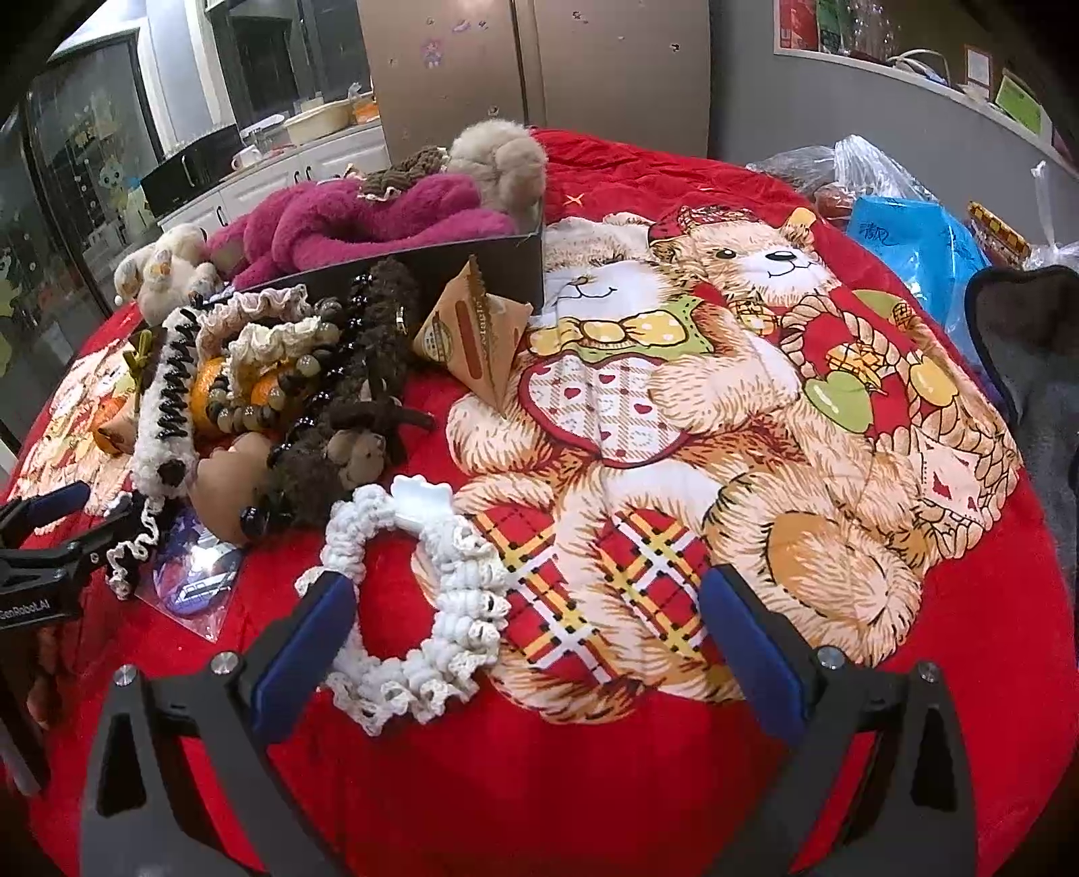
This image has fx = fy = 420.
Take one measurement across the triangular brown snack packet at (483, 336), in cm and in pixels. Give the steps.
Physical span ≈ 3.7 cm
Opposite edges: (455, 376), (510, 299)
Span in pixels = √((510 − 455)² + (376 − 299)²) = 95 px
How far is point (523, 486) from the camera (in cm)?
13.2
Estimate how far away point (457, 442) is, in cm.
14.6
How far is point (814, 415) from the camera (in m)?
0.137
